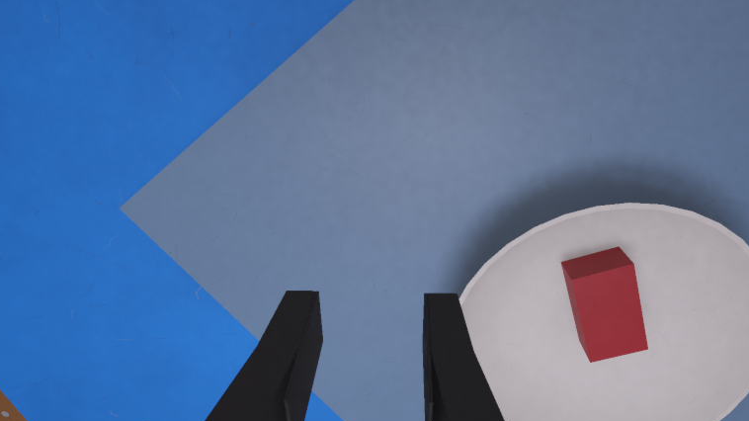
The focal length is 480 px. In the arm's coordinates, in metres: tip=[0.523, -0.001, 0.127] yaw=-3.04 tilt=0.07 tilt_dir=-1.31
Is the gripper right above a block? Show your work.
Block: pixel (606, 303)
Going straight down, the gripper lands at: (393, 170)
Error right in the picture ≈ 0.125 m
Error up in the picture ≈ -0.070 m
Picture right, in the arm's axes = (cos(yaw), sin(yaw)) = (cos(-3.04), sin(-3.04)) = (-0.995, -0.101)
Picture up, in the arm's axes = (-sin(yaw), cos(yaw)) = (0.101, -0.995)
Move = error right × picture right + error up × picture up = 0.125 × (-0.995, -0.101) + (-0.070) × (0.101, -0.995) = (-0.131, 0.057) m
Target = tip + move = (0.523, -0.001) + (-0.131, 0.057) = (0.392, 0.056) m
Length of the move = √((-0.131)² + 0.057²) = 0.143 m
Lined up (within 0.02 m)? 0.143 ≥ 0.02, so no
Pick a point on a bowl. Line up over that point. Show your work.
Bowl: pixel (633, 393)
Going straight down, the gripper lands at: (393, 170)
Error right in the picture ≈ 0.163 m
Error up in the picture ≈ -0.150 m
Picture right, in the arm's axes = (cos(yaw), sin(yaw)) = (cos(-3.04), sin(-3.04)) = (-0.995, -0.101)
Picture up, in the arm's axes = (-sin(yaw), cos(yaw)) = (0.101, -0.995)
Move = error right × picture right + error up × picture up = 0.163 × (-0.995, -0.101) + (-0.150) × (0.101, -0.995) = (-0.177, 0.133) m
Target = tip + move = (0.523, -0.001) + (-0.177, 0.133) = (0.346, 0.132) m
Length of the move = √((-0.177)² + 0.133²) = 0.221 m
Lined up before the move (within 0.02 m)? 0.221 ≥ 0.02, so no
